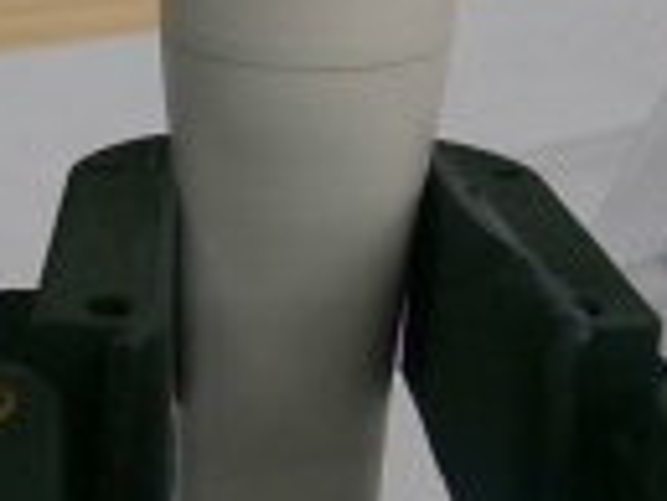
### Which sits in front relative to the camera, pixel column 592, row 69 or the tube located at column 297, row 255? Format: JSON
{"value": "tube located at column 297, row 255"}

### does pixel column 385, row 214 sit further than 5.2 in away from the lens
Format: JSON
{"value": false}

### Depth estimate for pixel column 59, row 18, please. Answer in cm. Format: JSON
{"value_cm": 39.1}

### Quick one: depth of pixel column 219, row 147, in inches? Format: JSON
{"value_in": 3.7}

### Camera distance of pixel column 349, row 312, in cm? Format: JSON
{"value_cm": 10.2}

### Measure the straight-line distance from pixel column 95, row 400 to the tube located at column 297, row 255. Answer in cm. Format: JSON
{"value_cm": 2.6}

